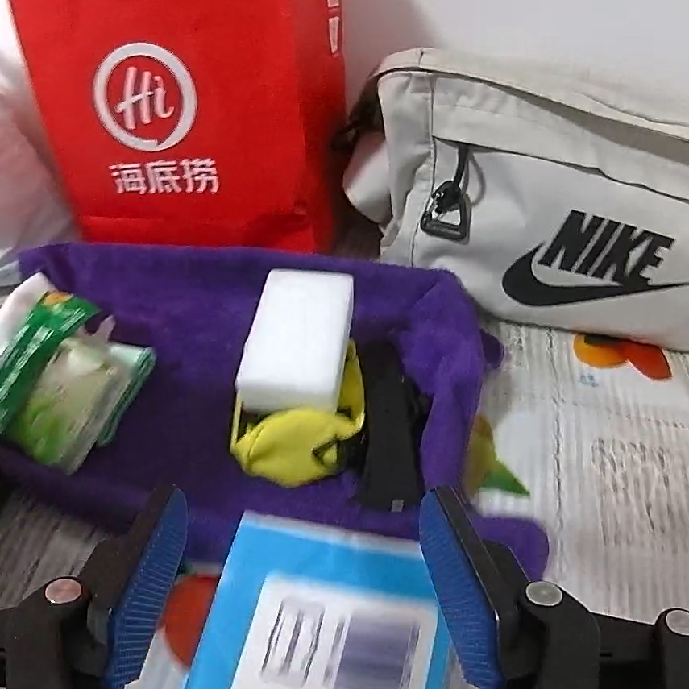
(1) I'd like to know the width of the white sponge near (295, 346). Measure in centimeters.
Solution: 5.1 centimeters.
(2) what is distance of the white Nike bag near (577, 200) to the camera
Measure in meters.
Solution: 0.263 meters.
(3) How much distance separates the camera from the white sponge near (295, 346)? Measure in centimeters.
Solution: 25.2 centimeters.
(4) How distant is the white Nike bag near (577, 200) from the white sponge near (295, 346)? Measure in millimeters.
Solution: 198 millimeters.
